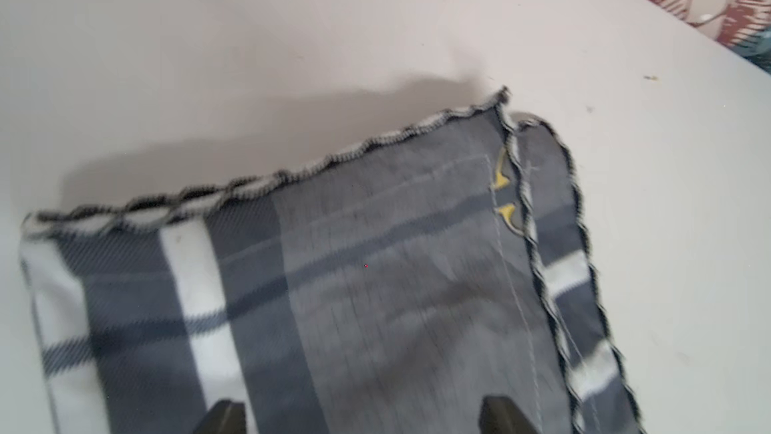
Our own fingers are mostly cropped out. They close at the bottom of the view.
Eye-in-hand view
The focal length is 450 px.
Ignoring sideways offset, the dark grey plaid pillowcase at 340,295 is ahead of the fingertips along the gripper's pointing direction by 2.9in.
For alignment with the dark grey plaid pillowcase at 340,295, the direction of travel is left.
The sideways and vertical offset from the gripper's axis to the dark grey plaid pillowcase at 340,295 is 0.4in to the left and 1.4in down.
